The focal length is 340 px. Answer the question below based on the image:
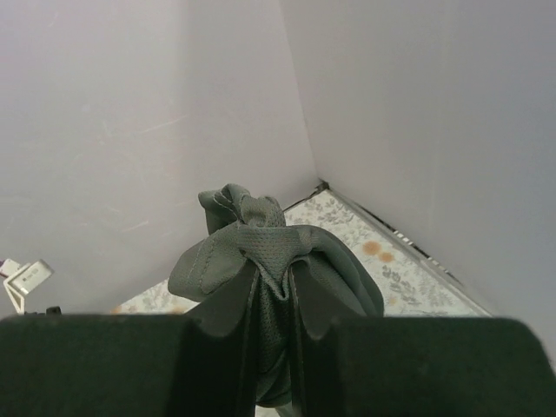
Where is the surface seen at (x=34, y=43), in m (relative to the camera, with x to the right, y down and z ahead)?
(-0.377, -0.260, 0.521)

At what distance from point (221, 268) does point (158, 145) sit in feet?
2.06

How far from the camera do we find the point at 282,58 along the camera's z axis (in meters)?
0.74

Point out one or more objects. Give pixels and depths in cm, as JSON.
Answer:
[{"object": "shirt", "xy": [270, 252], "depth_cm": 12.0}]

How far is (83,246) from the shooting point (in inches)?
28.44

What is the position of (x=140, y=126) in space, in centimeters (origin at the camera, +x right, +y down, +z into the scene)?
(-26.9, -16.7, 66.1)

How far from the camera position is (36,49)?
525 mm

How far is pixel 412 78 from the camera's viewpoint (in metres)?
0.50

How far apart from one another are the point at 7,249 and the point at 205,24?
571 millimetres

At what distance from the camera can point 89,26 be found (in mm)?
546

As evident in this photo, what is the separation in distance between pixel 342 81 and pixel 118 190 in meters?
0.50

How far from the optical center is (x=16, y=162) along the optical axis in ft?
1.92

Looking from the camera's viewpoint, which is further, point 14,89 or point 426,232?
point 426,232

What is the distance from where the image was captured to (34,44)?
0.52 m

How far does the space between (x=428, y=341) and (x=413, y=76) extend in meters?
0.54

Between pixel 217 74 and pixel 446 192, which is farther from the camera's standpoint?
pixel 217 74

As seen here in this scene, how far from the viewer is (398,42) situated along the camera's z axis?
489 mm

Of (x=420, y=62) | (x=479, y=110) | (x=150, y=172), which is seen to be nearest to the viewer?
(x=479, y=110)
